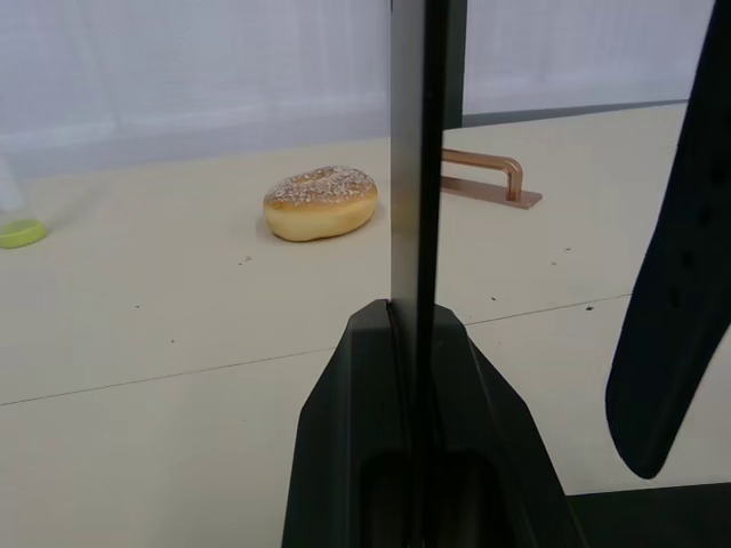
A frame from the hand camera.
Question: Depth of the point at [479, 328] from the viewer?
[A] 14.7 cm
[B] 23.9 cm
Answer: B

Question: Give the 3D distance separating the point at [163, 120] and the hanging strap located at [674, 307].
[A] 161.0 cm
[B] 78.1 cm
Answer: B

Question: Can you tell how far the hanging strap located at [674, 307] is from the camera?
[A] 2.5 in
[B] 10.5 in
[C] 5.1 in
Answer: A

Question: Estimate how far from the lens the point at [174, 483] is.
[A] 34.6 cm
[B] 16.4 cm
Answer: B

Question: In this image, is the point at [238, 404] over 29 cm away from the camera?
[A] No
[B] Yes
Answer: A

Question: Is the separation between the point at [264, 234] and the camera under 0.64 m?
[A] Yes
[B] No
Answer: A

